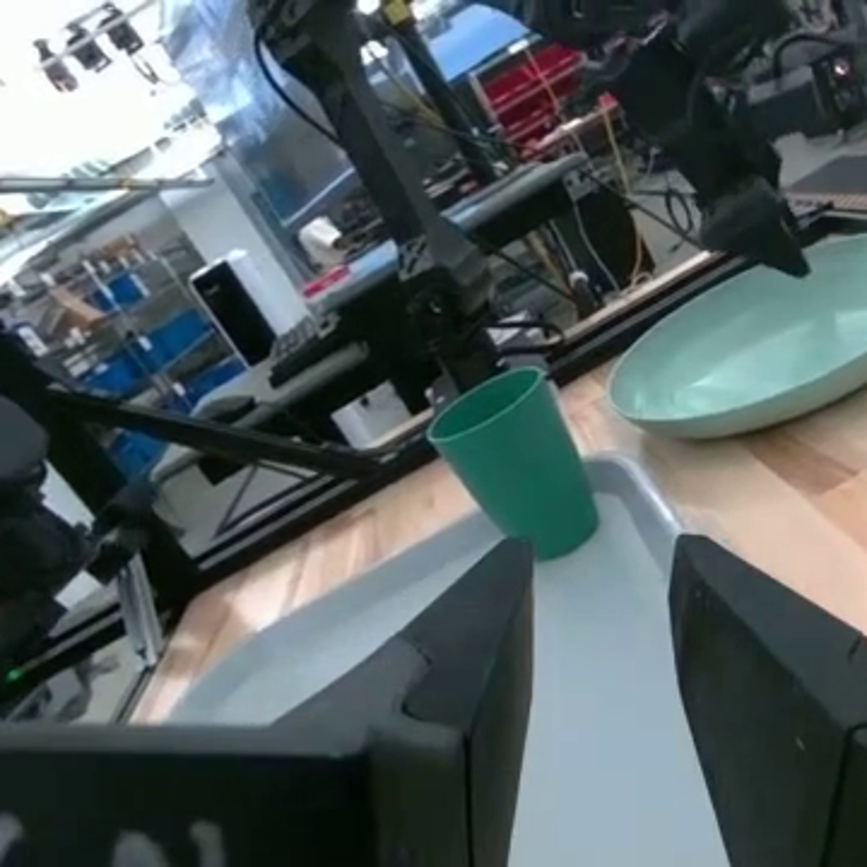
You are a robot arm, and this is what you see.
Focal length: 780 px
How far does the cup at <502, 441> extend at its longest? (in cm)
12.1
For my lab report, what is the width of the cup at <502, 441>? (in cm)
7.0
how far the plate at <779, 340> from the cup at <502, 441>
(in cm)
28.8
